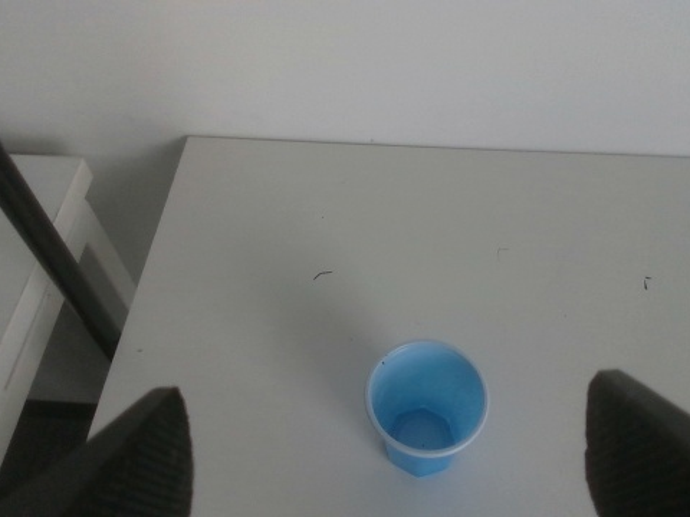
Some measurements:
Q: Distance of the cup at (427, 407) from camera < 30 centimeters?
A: no
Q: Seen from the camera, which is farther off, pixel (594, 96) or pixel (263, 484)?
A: pixel (594, 96)
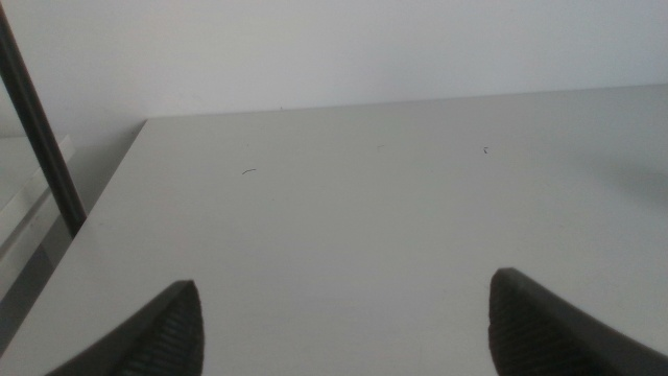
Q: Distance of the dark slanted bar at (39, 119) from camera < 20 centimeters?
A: no
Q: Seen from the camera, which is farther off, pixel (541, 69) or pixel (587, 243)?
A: pixel (541, 69)
